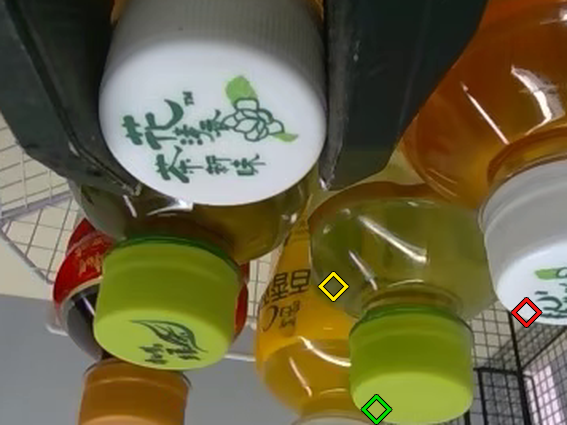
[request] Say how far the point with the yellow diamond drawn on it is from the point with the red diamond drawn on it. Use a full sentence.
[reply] The 3D distance between the point with the yellow diamond drawn on it and the point with the red diamond drawn on it comes to 0.065 meters.
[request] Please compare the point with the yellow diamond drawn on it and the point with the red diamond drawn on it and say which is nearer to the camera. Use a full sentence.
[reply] Between the point with the yellow diamond drawn on it and the point with the red diamond drawn on it, the one closer to the camera is the point with the red diamond drawn on it.
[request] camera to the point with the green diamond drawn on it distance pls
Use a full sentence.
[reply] From the lens, the point with the green diamond drawn on it is about 0.155 meters away.
